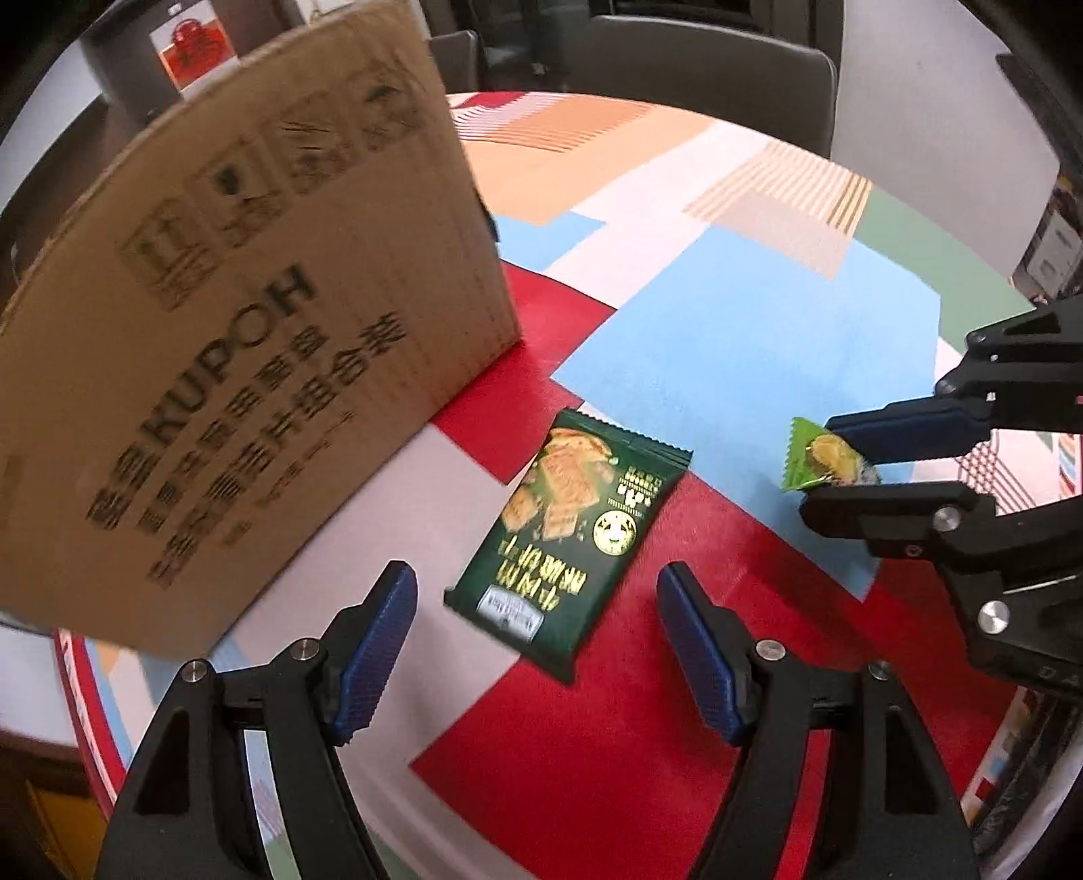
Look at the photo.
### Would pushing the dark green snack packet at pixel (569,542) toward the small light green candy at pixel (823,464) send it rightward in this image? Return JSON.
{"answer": "yes"}

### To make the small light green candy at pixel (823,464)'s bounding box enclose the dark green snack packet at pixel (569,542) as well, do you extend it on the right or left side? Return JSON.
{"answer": "left"}

